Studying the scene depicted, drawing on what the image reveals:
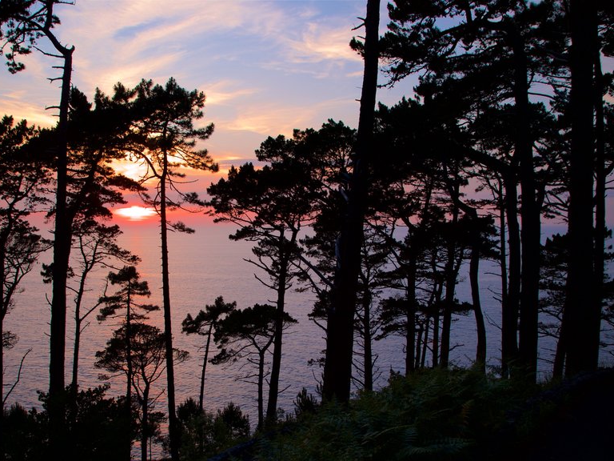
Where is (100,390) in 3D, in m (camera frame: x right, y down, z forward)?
(-4.85, 3.75, 9.43)

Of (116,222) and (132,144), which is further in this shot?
(116,222)

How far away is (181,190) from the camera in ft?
52.9

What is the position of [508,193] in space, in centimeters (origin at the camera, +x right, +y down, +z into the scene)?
(533, -99, 1168)

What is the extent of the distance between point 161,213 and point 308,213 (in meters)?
5.64

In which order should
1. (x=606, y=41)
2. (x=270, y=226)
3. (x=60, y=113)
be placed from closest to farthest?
(x=60, y=113), (x=606, y=41), (x=270, y=226)

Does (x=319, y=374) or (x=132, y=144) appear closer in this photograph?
(x=132, y=144)

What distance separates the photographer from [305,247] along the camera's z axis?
1935 cm

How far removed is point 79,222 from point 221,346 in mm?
9349

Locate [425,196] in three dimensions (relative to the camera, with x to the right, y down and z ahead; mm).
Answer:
(4444, -1284, 16264)

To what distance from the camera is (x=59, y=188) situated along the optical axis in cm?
1003

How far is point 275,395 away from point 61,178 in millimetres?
12147

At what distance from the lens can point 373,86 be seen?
731cm

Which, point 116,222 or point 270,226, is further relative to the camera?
point 116,222

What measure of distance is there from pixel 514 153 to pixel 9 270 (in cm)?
1952

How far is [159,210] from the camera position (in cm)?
1553

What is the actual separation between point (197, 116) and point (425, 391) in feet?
44.4

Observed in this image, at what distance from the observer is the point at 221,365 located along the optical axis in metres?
48.1

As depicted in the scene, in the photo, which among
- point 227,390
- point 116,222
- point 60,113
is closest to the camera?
point 60,113

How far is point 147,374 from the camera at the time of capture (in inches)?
1660

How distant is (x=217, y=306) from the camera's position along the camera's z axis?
24.0 m

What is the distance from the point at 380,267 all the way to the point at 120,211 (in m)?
12.3

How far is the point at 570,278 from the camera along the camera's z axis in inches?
345
